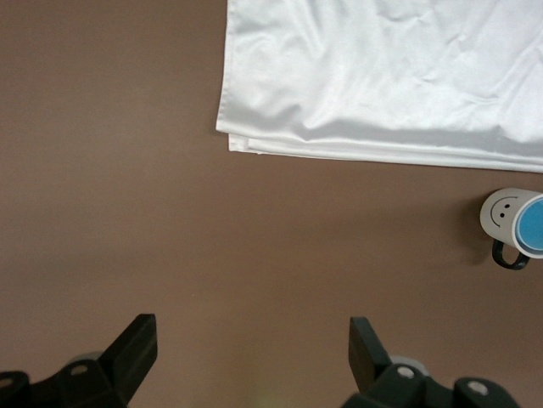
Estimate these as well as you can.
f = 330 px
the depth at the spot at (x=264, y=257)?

I'd estimate 55.9 cm.

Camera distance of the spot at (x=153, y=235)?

The camera is 55.3 cm from the spot at (x=153, y=235).

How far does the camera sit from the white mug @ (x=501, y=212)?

Maybe 49.0 cm.

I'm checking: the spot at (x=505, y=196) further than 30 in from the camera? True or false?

False

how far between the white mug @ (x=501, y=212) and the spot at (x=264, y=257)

That's roughly 37.3 cm.

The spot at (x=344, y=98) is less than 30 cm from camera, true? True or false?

False

